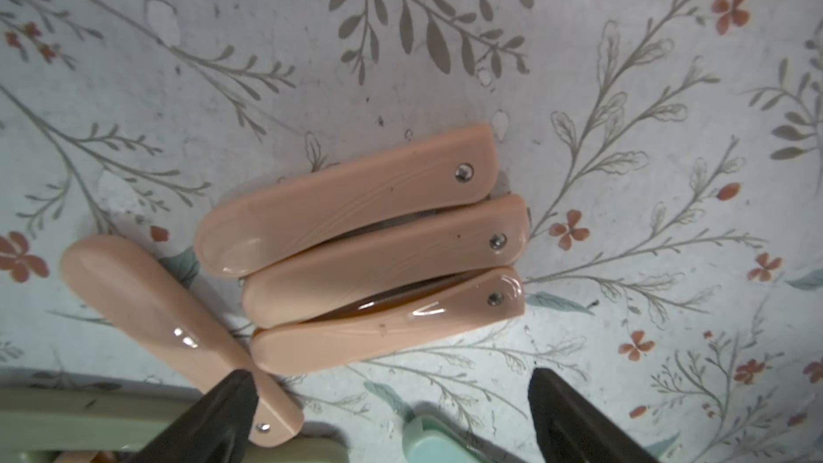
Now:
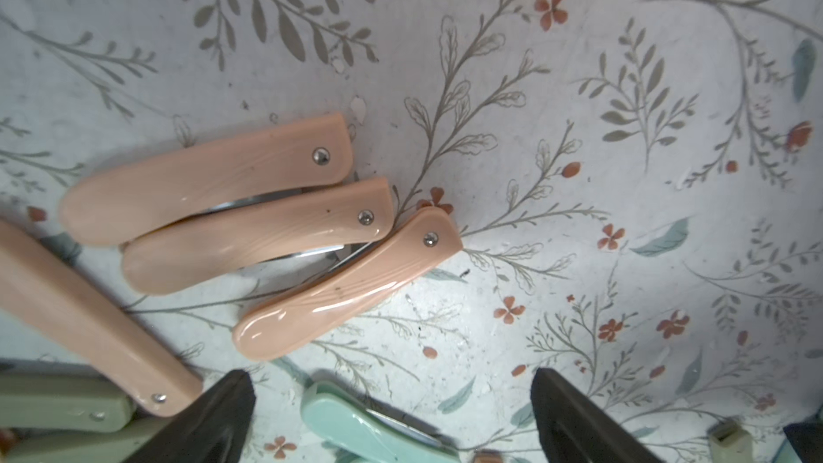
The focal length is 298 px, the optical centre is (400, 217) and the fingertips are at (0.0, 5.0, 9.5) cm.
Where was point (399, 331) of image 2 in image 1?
[512, 364]
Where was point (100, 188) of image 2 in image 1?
[235, 214]
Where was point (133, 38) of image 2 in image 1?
[275, 51]
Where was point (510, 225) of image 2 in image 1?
[650, 253]
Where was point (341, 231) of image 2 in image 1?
[469, 257]
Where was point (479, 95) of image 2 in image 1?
[635, 108]
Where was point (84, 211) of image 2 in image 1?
[216, 238]
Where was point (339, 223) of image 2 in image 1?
[468, 249]
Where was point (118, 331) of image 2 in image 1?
[225, 354]
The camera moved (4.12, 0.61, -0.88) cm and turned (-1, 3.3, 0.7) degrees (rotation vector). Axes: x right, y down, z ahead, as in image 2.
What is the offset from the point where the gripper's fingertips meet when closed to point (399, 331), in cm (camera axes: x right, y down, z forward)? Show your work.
Same point in image 1: (512, 364)
Lens distortion: small
Without the rotation = (512, 364) rotated by (1, -3.3, -0.7) degrees = (494, 354)
Disparity in x = 494 - 399 = 95 px
Pixels from centre = 494 - 400 = 94 px
Depth = (focal length * move right - pixels from centre * move ahead) / disparity = (298 * 4.12 - 94 * (-0.88)) / 95 = (1227.76 - (-82.72)) / 95 = 1310.48 / 95 = 13.8 cm
Right of the camera ~ 0.0 cm
Down from the camera ~ 4.9 cm
From the fingertips = (right, down, depth) - fingertips = (0.0, 4.9, 13.8) - (0.0, 5.0, 9.5) = (0.0, -0.1, 4.3) cm
Between the fingers? no
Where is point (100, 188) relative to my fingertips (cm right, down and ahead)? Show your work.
Same point in image 1: (235, 214)
Lens distortion: small
Without the rotation = (235, 214) rotated by (1, -3.3, -0.7) degrees = (212, 211)
Disparity in x = 212 - 100 = 112 px
Pixels from centre = 212 - 400 = -188 px
Depth = (focal length * move right - pixels from centre * move ahead) / disparity = (298 * 4.12 - (-188) * (-0.88)) / 112 = (1227.76 - 165.44) / 112 = 1062.32 / 112 = 9.5 cm
Right of the camera = (x - centre x) * depth / focal length = (100 - 400) * 9.5 / 298 = -9.6 cm
Down from the camera = (y - centre y) * depth / focal length = (188 - 217) * 9.5 / 298 = -0.9 cm
From the fingertips = (right, down, depth) - fingertips = (-9.6, -0.9, 9.5) - (0.0, 5.0, 9.5) = (-9.6, -5.9, 0.0) cm
Between the fingers? no
